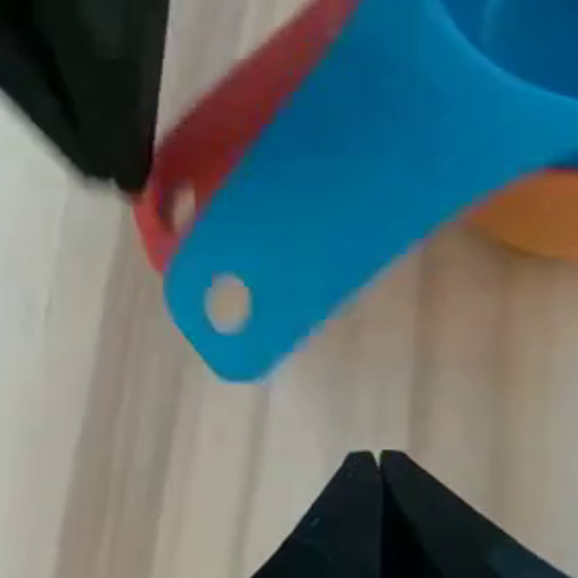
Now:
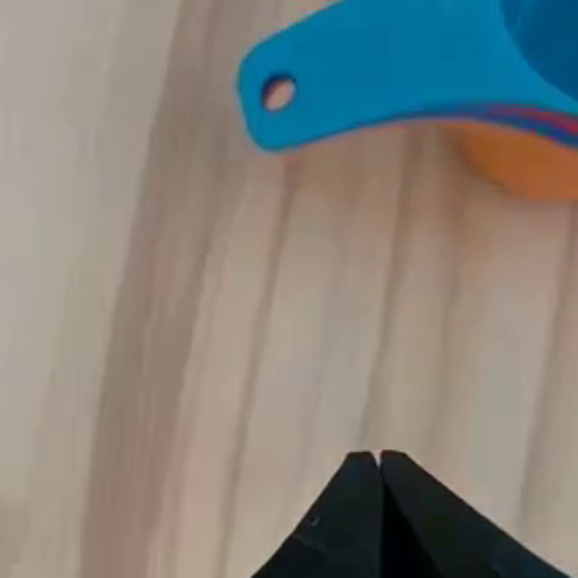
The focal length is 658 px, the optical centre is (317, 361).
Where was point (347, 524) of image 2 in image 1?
on the gripper
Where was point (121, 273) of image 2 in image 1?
[72, 461]
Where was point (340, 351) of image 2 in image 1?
hidden
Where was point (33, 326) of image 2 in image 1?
out of view
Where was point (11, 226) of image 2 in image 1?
out of view
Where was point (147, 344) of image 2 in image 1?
[102, 554]
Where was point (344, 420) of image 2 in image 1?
out of view
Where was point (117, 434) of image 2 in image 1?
out of view
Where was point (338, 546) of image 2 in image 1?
on the gripper
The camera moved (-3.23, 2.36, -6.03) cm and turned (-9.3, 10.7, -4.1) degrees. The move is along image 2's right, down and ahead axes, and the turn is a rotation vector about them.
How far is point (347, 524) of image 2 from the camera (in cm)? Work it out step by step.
Same point in image 1: it moves with the camera, so can't triangulate
Estimated depth: about 7.6 cm
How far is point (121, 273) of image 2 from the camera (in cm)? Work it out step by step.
Same point in image 1: (72, 461)
Lens distortion: small
Without the rotation = (72, 461) rotated by (9.3, -10.7, 4.1) degrees = (-80, 334)
Shift in x = -80 - 121 = -201 px
Pixels from centre = -80 - 317 = -397 px
Depth = (focal length * move right - pixels from centre * move ahead) / shift = (658 * (-3.23) - (-397) * (-6.03)) / (-201) = (-2125.34 - 2393.91) / (-201) = -4519.25 / (-201) = 22.5 cm
